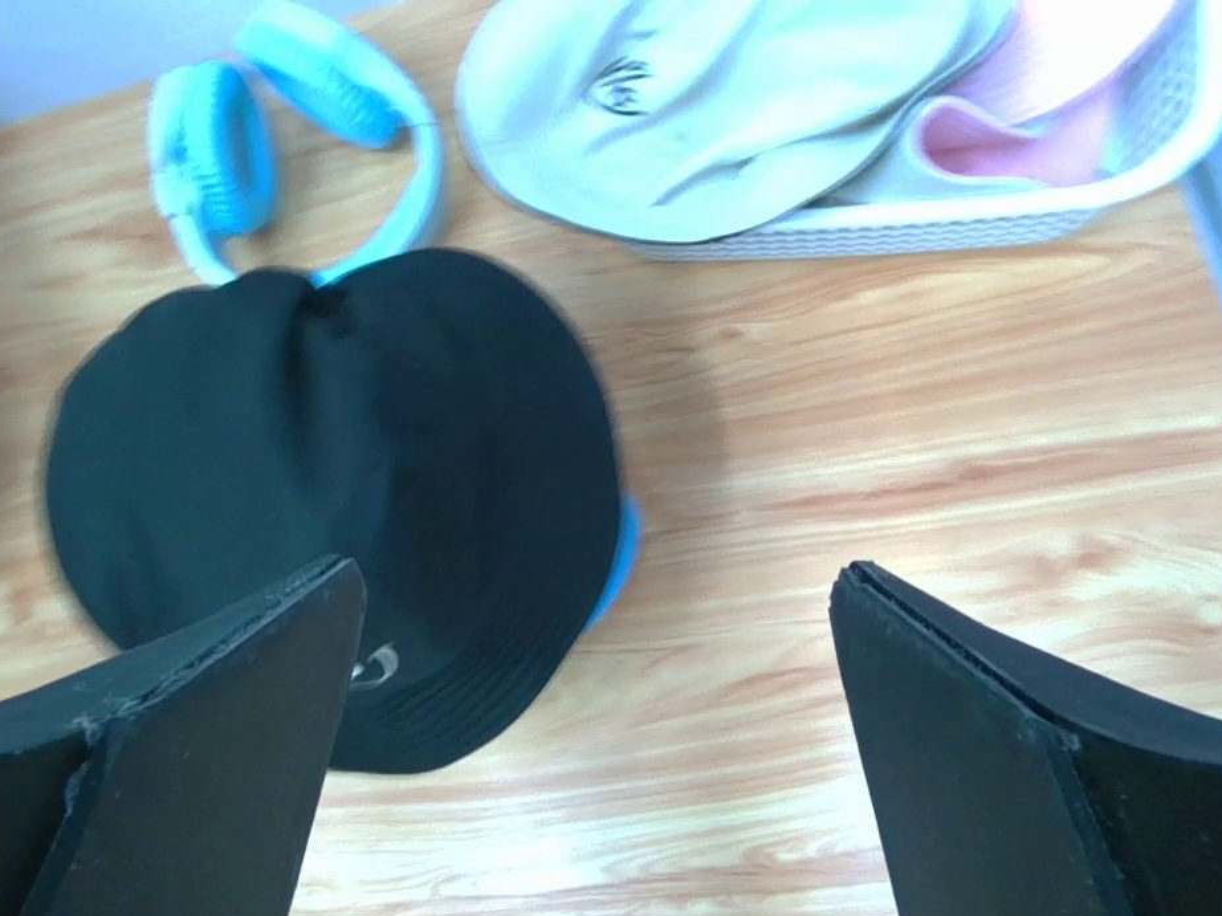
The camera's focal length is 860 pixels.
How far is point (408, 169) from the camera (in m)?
0.61
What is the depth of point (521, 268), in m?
0.56
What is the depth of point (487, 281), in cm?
40.1
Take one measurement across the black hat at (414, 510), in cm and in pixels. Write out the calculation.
Physical size ≈ 22.7 cm
Edge pixels: (58, 554), (621, 486)
Size in the image = √((621 − 58)² + (554 − 486)²) = 567 px
